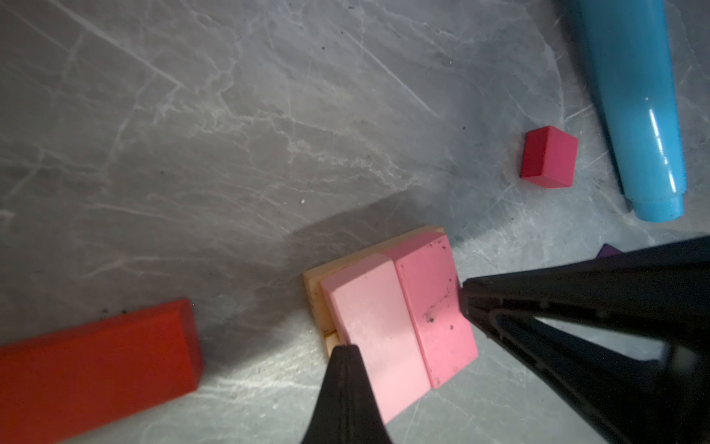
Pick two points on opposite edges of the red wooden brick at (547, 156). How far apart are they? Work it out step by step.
Physical size ≈ 3.3 cm
Edges: (524, 153), (575, 161)
Apparent size = sqrt((575 - 524)^2 + (161 - 153)^2) = 52 px
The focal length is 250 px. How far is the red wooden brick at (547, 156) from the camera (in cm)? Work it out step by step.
Distance from the camera = focal length * physical size / apparent size = 250 * 3.3 / 52 = 15.9 cm
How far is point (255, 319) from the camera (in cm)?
11.2
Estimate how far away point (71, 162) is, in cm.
8.9
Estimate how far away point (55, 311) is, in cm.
8.9
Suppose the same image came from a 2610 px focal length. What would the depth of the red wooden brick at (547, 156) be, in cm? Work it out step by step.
Distance from the camera = focal length * physical size / apparent size = 2610 * 3.3 / 52 = 165.6 cm
